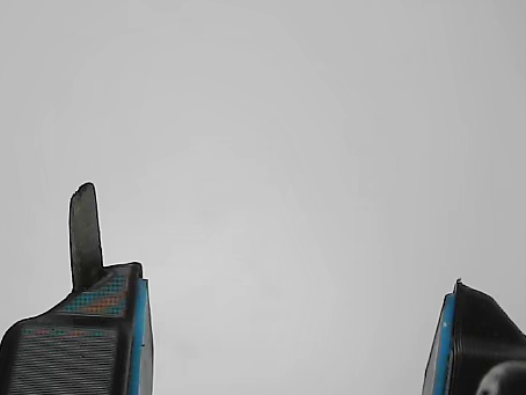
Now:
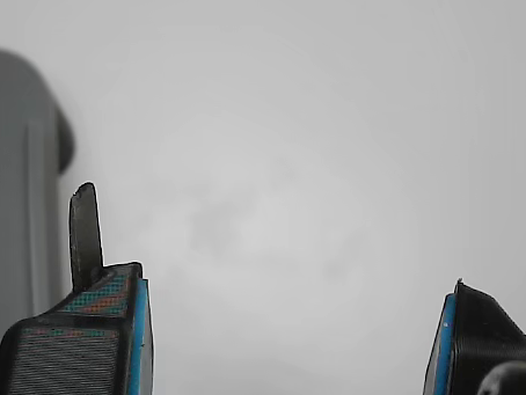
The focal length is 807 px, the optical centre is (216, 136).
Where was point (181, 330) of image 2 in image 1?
[45, 272]
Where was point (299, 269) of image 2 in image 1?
[179, 194]
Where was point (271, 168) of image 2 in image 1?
[142, 89]
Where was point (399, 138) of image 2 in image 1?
[288, 47]
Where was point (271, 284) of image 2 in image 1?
[147, 213]
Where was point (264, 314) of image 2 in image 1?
[140, 248]
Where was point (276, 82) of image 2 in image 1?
[146, 3]
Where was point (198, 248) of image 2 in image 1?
[62, 179]
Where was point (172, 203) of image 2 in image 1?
[33, 133]
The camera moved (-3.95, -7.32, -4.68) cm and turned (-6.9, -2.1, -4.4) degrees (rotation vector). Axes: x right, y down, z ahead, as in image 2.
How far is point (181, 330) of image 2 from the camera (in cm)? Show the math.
In image 1: (45, 272)
Lens distortion: too large to triangulate
Depth ~ 34.0 cm
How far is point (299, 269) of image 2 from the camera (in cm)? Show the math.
In image 1: (179, 194)
Lens distortion: small
With the camera's turn undone = (179, 194) rotated by (6.9, 2.1, 4.4) degrees = (208, 95)
Shift in y = 95 - 269 = -174 px
Pixels from centre = 95 - 136 = -41 px
Depth = (focal length * move down - pixels from centre * move ahead) / shift = (807 * (-7.32) - (-41) * (-4.68)) / (-174) = (-5907.24 - 191.88) / (-174) = -6099.12 / (-174) = 35.1 cm
